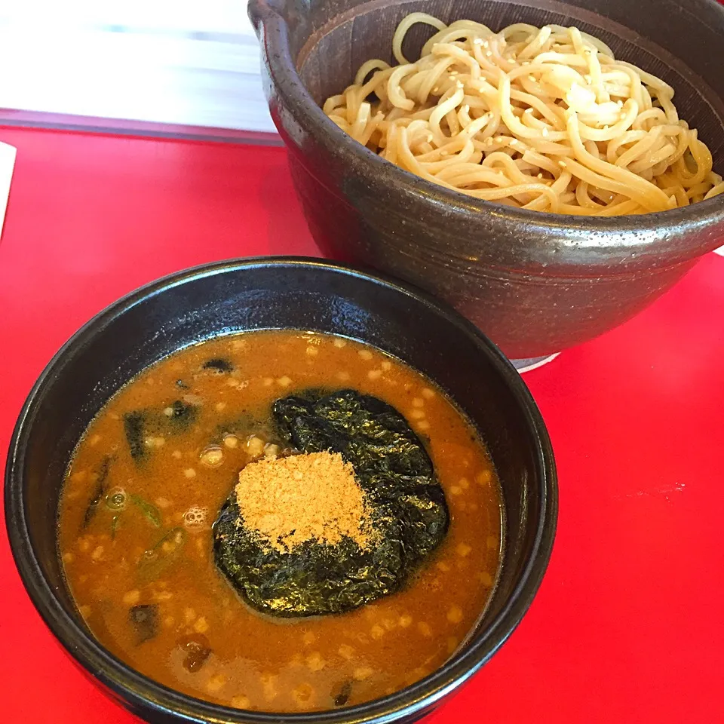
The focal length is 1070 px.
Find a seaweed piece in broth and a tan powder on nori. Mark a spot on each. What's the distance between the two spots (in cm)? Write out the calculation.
Seaweed piece in broth: pixel (386, 498), depth ≈ 30.9 cm
Tan powder on nori: pixel (303, 501), depth ≈ 30.4 cm
Difference across the image ≈ 2.4 cm
Depth difference = 30.9 - 30.4 = 0.5 cm
Distance = sqrt(difference across the image^2 + depth difference^2) = sqrt(2.4^2 + 0.5^2) = 2.5 cm
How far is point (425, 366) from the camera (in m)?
0.340
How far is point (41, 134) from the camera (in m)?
0.440
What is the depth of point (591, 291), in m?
0.310
